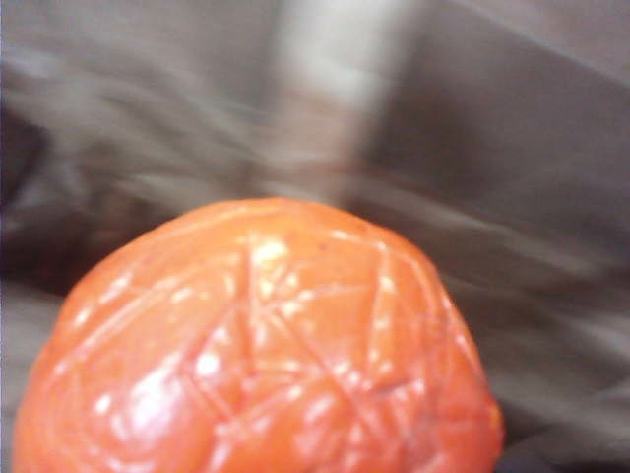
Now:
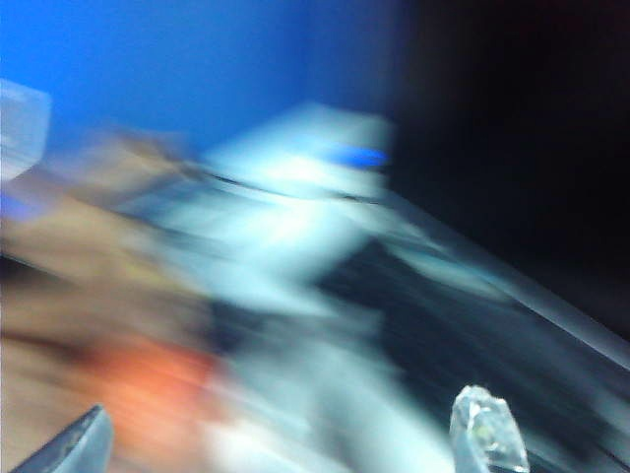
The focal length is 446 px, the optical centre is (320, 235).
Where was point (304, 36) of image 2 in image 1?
out of view
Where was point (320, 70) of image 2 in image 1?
out of view
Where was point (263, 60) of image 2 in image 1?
out of view
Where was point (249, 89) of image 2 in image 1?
out of view
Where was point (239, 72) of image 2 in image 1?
out of view
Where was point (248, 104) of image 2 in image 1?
out of view
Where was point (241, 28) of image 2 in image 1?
out of view
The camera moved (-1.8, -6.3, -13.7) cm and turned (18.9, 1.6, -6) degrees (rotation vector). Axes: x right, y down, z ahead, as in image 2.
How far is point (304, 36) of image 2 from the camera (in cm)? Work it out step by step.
Match in image 1: out of view, so can't triangulate
Depth by eye ≈ 58.5 cm
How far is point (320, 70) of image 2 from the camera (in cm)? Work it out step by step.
Match in image 1: out of view, so can't triangulate
Depth by eye ≈ 64.0 cm
